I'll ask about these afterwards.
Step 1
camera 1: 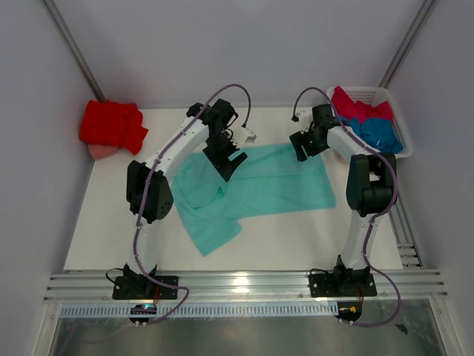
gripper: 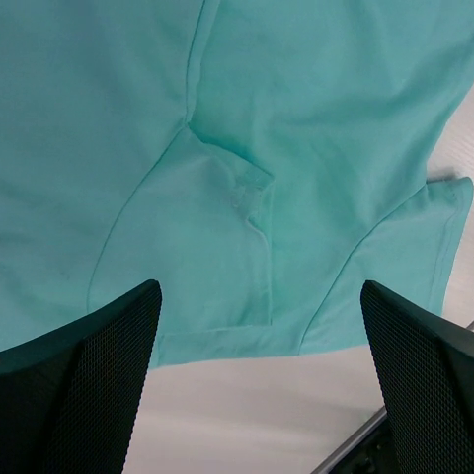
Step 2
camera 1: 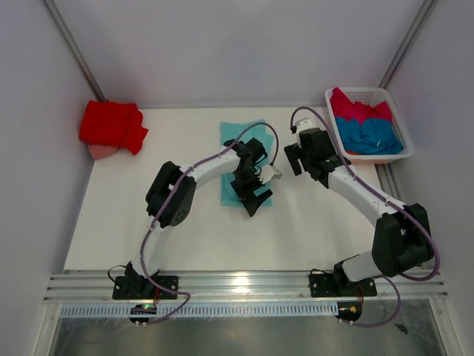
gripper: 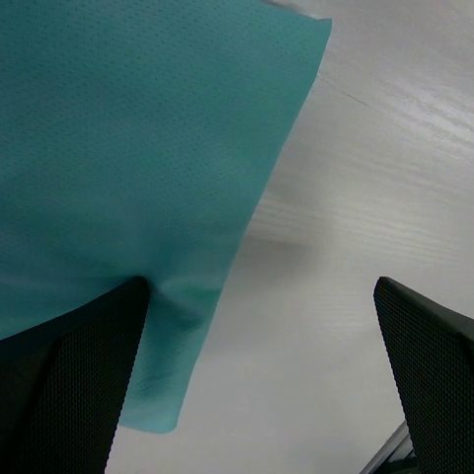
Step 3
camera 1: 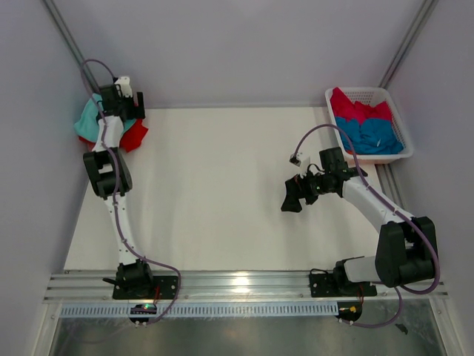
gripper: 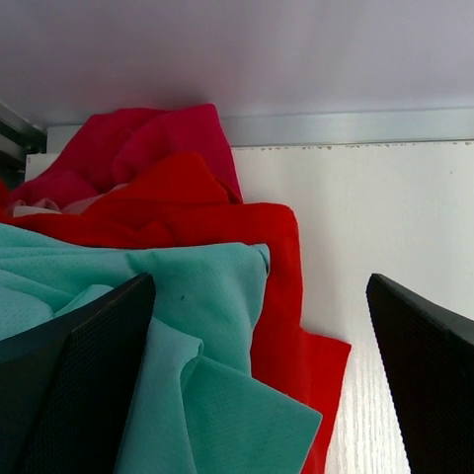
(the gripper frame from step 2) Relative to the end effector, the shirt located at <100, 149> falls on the left.
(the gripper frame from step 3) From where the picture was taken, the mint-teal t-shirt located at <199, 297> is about 131mm away.
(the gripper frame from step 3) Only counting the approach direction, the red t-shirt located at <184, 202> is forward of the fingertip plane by 33mm.
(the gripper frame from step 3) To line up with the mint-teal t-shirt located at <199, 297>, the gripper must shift left.
